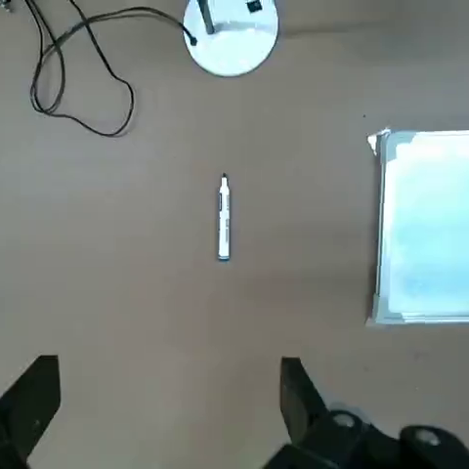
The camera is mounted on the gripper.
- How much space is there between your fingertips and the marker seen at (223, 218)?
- 45 cm
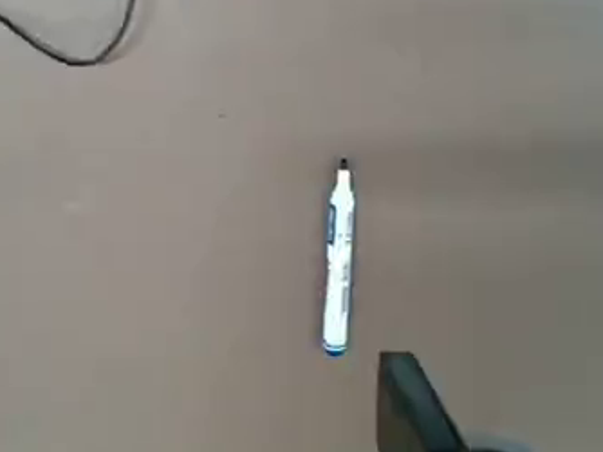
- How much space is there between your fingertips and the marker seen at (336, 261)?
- 33 cm
